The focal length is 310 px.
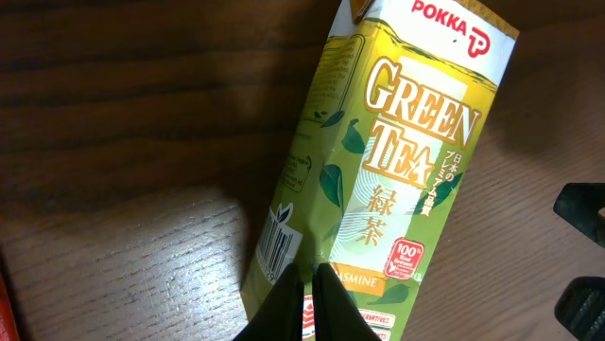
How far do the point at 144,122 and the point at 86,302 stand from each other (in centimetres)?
6.8

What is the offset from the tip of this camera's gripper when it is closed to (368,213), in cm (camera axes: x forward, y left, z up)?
(0.7, -2.2, 1.9)

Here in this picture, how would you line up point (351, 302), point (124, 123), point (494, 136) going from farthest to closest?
point (494, 136) → point (124, 123) → point (351, 302)

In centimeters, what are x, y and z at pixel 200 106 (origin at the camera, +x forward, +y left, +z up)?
(10.9, 3.7, 2.3)

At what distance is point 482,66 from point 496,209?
11.0 centimetres

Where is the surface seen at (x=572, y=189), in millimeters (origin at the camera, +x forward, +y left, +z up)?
(138, -122, -9)

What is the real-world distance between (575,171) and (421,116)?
17.2 centimetres

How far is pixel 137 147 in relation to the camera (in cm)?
10.4

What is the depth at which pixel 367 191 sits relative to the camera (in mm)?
101

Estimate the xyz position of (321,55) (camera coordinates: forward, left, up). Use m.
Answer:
(0.117, -0.006, 0.044)

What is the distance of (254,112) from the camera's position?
0.117m

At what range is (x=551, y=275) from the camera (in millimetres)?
216

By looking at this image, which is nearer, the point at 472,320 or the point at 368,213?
the point at 368,213

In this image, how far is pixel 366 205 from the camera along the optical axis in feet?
0.334

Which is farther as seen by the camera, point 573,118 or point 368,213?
point 573,118

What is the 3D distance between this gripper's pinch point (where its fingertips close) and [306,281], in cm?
0.3

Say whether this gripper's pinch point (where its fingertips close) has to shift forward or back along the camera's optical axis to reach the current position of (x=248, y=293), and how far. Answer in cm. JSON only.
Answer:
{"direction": "forward", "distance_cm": 2.8}

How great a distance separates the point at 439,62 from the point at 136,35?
98mm

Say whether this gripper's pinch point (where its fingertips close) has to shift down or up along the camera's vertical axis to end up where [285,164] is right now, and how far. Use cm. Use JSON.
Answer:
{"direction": "up", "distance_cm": 3.6}

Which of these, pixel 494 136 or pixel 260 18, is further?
pixel 494 136

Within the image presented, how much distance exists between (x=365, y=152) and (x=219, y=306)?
8.8 centimetres

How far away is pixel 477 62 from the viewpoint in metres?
0.102

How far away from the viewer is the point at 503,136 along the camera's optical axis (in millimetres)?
169

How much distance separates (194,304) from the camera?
12.4 centimetres

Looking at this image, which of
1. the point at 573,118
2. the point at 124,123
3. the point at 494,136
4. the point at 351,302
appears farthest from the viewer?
the point at 573,118

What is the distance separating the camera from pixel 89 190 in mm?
102

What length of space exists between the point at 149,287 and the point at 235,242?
0.117ft
